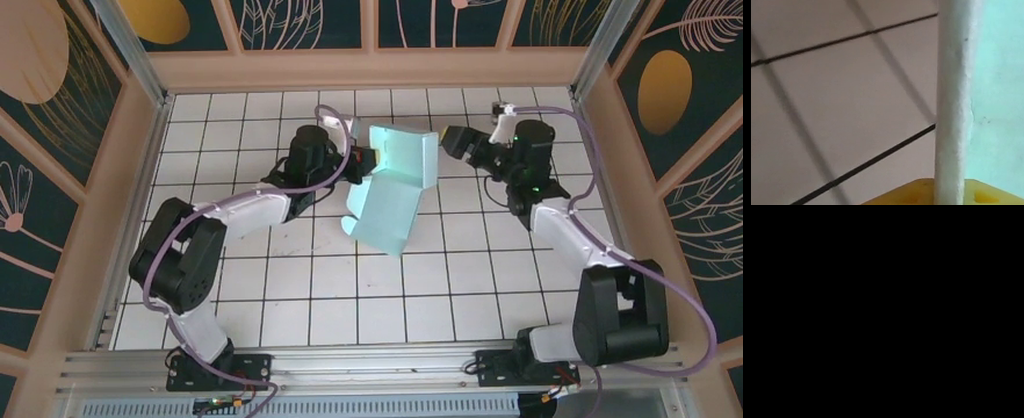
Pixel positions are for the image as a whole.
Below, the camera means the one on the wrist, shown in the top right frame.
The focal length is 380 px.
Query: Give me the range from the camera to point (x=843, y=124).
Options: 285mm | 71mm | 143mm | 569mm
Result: 285mm
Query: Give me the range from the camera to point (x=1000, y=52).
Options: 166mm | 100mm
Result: 100mm
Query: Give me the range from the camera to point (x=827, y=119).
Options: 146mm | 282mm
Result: 282mm
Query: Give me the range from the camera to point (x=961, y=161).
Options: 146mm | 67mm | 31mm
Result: 67mm
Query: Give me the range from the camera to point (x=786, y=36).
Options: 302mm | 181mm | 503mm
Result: 302mm
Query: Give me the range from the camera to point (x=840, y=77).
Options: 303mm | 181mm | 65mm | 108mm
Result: 303mm
